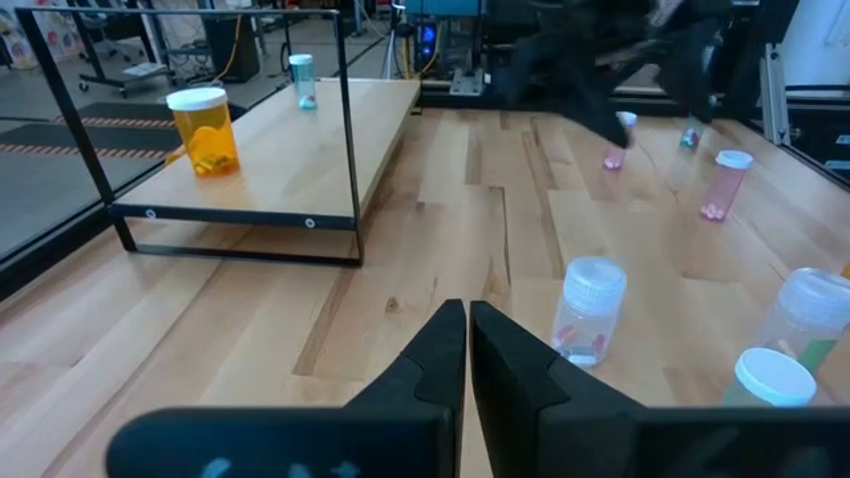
If the white cap near [772, 373] were shoved to the left across the picture, would it head toward the middle or the edge?
A. the edge B. the middle
Answer: B
First claim: the white cap near [772, 373] is nearer the camera than the pink bottle near [731, 177]. Second claim: the pink bottle near [731, 177] is nearer the camera than the white cap near [772, 373]. Which is true, the second claim or the first claim?
A. the first claim B. the second claim
Answer: A
Which way should the wrist camera pan, left or right, to push the white cap near [772, 373] out of the image soonest?
A. right B. left
Answer: B
